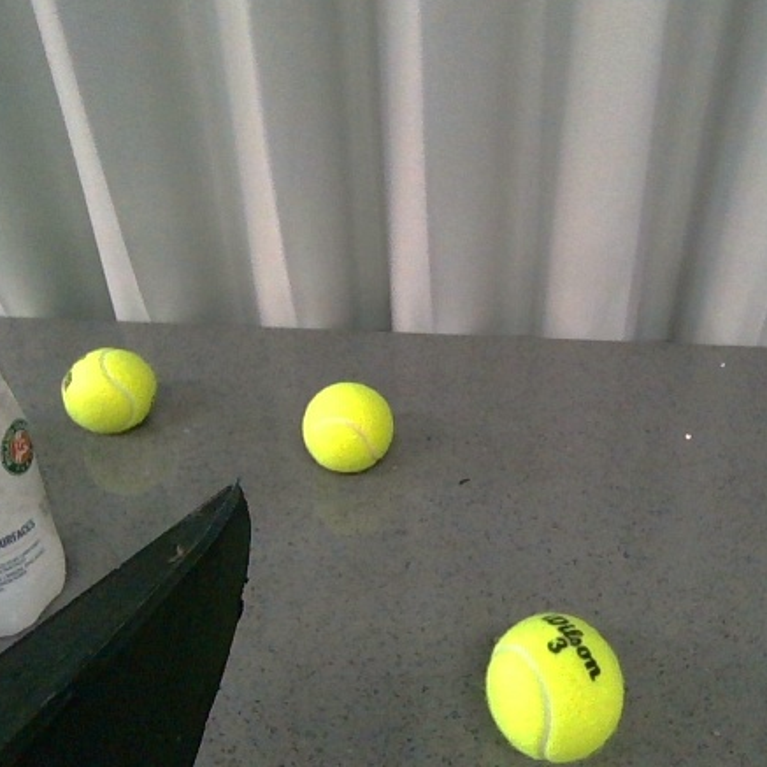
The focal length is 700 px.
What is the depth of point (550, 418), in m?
0.599
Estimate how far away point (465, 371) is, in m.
0.662
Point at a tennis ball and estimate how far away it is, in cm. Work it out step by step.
Position in the image: (555, 688)
Edge pixels: (485, 688), (623, 688)
Apparent size = 623 - 485 = 138 px
Actual size ≈ 6.6 cm
Depth = focal length * actual size / apparent size = 700 * 6.6 / 138 = 33.5 cm
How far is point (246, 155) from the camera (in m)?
0.635
